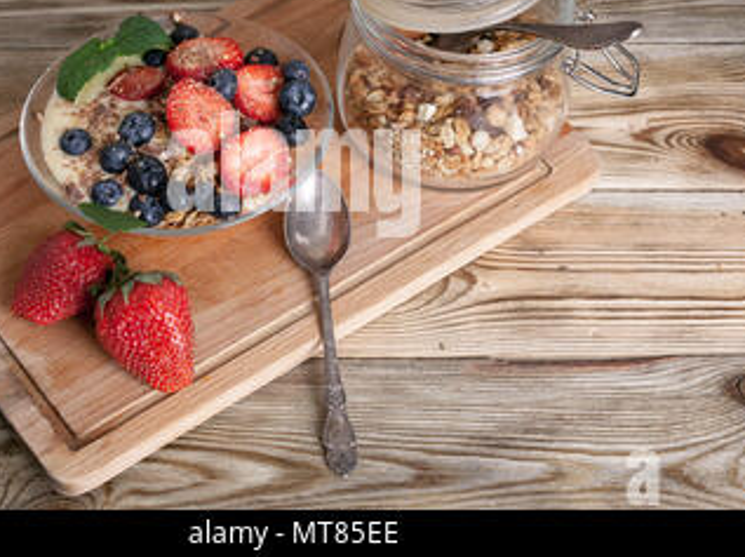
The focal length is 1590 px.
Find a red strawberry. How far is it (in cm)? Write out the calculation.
Position in the image: (149, 330)
Endpoints: (123, 280), (179, 388)
Span in pixels = √((179 - 123)² + (388 - 280)²) = 122 px
True span ≈ 5.1 cm
Depth = focal length · true span / span in pixels = 1590 · 5.1 / 122 = 66.5 cm
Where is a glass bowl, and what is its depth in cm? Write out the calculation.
Position in the image: (207, 29)
Endpoints: (22, 149), (330, 92)
Span in pixels = √((330 - 22)² + (149 - 92)²) = 313 px
True span ≈ 14.4 cm
Depth = focal length · true span / span in pixels = 1590 · 14.4 / 313 = 73.2 cm
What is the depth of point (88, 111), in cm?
72.5
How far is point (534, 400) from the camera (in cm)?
69.9
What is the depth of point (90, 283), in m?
0.688
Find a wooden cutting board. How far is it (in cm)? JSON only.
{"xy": [222, 273], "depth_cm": 71.5}
